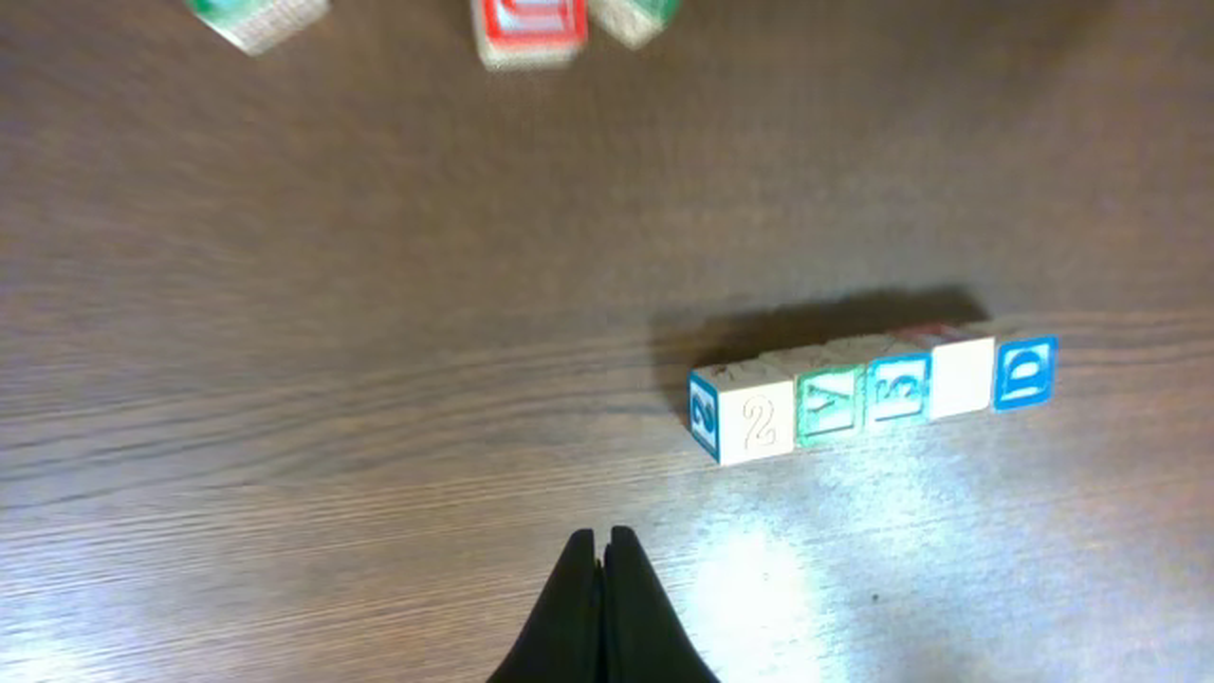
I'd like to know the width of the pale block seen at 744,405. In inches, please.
1.5 in
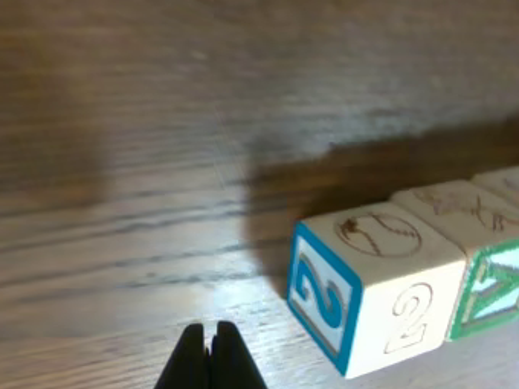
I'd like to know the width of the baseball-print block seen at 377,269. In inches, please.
1.8 in
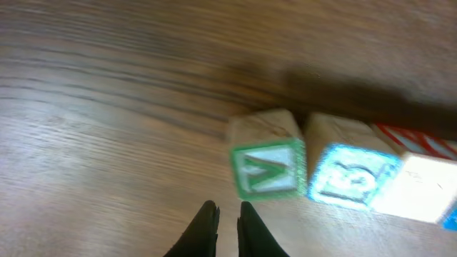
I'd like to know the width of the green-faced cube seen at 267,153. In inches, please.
1.1 in
